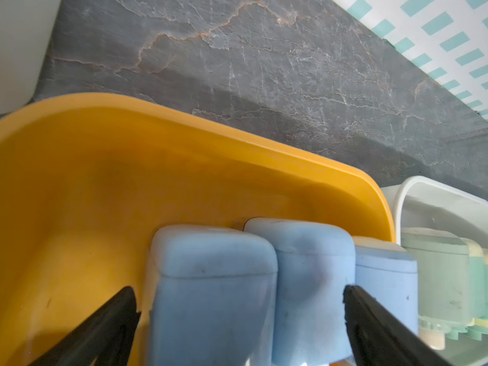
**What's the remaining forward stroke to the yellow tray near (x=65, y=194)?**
Something like 4.6 cm.

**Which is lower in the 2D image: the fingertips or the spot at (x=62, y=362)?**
In the 2D image, the spot at (x=62, y=362) appears lower than the fingertips.

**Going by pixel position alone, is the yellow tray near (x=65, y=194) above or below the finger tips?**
In the photo, the yellow tray near (x=65, y=194) is above the finger tips.

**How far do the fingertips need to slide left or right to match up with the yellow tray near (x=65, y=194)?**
10.2 cm to the left, roughly.

